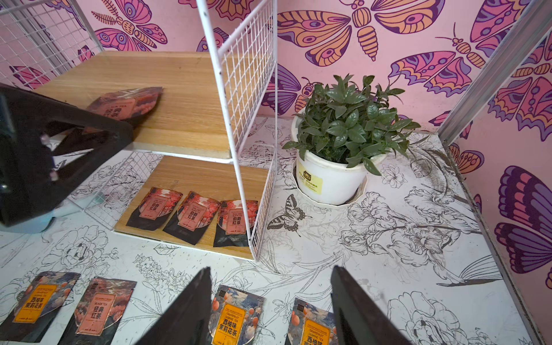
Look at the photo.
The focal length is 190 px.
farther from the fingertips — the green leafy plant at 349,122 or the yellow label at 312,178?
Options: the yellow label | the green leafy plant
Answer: the yellow label
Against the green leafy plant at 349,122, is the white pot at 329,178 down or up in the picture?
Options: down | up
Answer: down
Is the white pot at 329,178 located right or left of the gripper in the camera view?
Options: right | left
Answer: right
